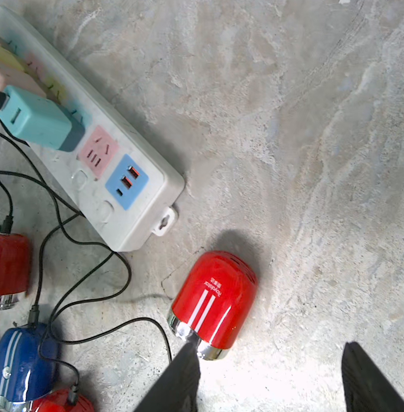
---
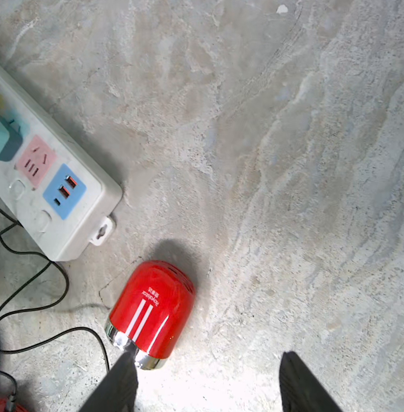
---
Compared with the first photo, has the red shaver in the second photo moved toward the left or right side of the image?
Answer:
left
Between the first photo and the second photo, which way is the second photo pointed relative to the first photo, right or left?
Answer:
right
